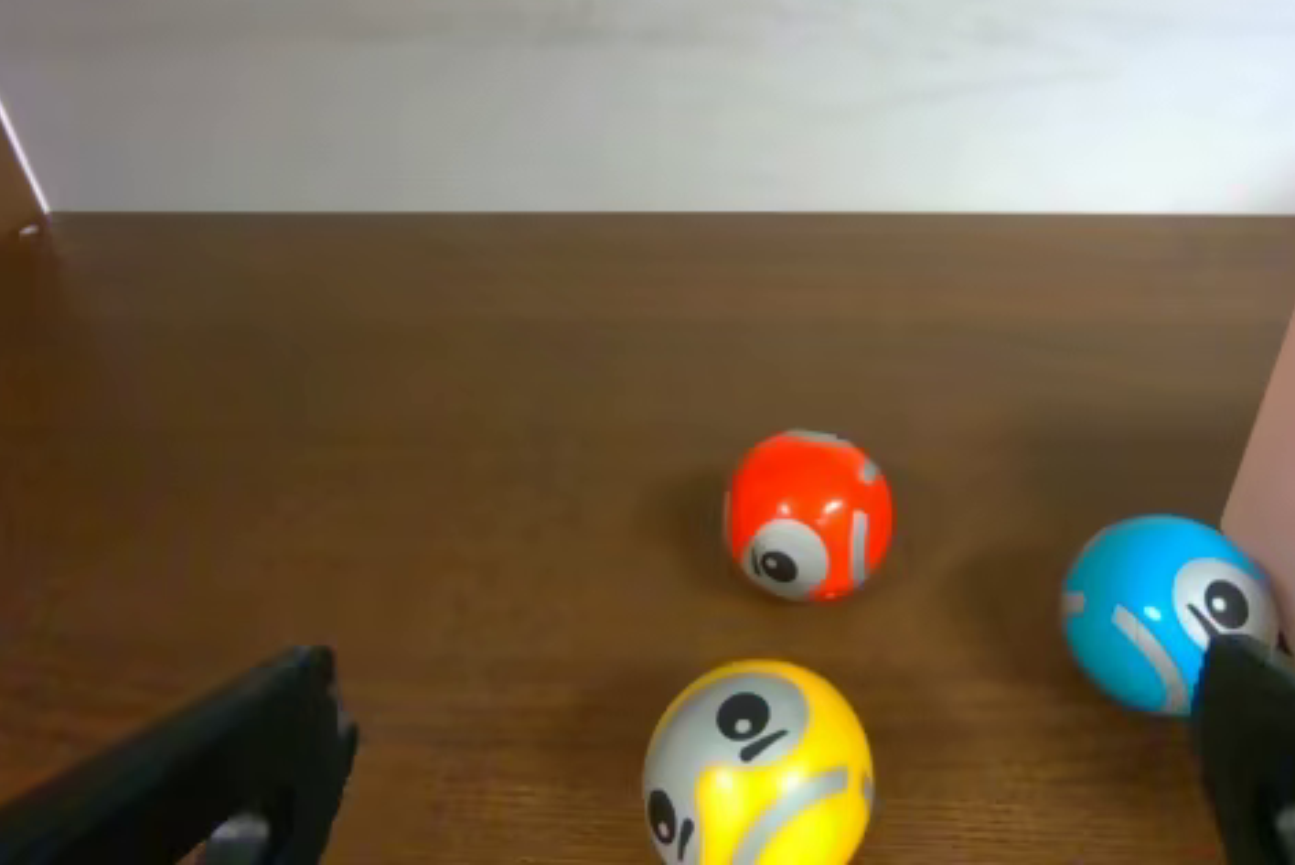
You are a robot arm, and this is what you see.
Compared to 0.1 meters, is the red ball at (810, 495) wider? (yes/no)
No.
